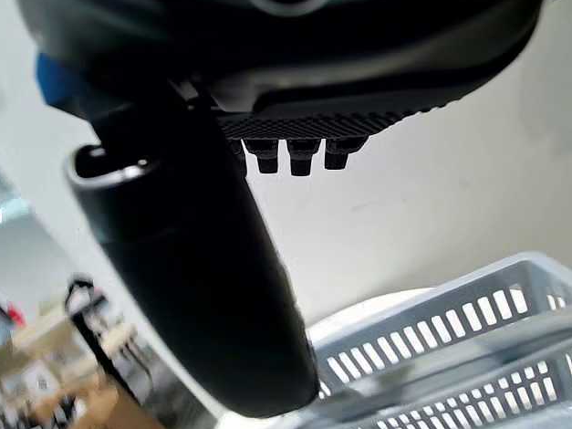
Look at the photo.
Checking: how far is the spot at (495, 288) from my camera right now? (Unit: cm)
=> 25.3 cm.
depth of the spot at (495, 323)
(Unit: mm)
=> 265 mm.
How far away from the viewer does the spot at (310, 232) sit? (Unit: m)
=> 0.582 m.
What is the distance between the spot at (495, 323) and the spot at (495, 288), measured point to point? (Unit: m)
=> 0.041 m.
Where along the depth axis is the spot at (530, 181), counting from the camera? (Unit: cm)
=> 51.4 cm.
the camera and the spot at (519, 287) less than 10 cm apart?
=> Nope.
